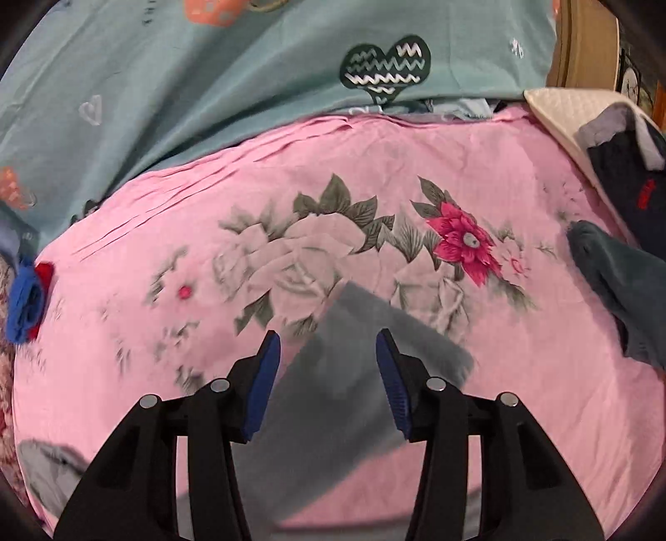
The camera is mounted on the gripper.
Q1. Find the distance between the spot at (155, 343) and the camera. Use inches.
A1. I'd say 7.3 inches.

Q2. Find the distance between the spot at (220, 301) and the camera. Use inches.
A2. I'd say 7.8 inches.

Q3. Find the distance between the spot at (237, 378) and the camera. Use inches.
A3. I'd say 3.2 inches.

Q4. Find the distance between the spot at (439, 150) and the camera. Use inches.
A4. I'd say 10.3 inches.

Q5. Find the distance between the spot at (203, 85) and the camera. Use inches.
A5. I'd say 9.0 inches.

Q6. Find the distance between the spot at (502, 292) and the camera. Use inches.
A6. I'd say 6.8 inches.

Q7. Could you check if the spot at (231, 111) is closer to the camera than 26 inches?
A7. Yes

